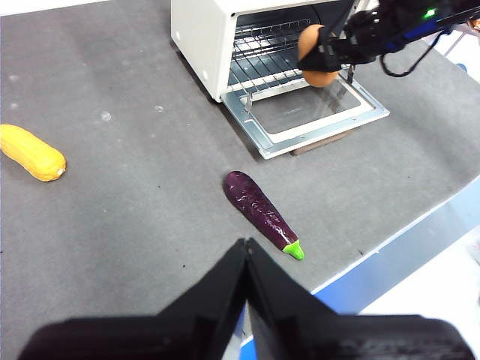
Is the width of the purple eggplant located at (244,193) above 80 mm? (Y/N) N
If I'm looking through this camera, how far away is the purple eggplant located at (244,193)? 507 mm
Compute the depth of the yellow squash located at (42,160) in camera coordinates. 477 mm
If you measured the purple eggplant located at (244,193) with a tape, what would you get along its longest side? 162 mm
